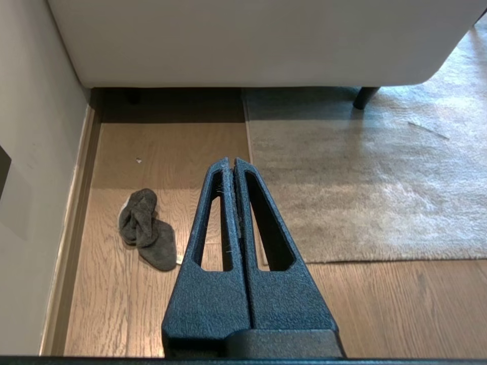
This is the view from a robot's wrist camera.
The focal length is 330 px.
For my lab report, what is the width of the dark grey fuzzy cloth at pixel (147, 233)? Tell me briefly.

Just about 10.0 cm.

What size is the dark grey fuzzy cloth at pixel (147, 233) along its longest edge? Tell me briefly.

around 17.7 cm

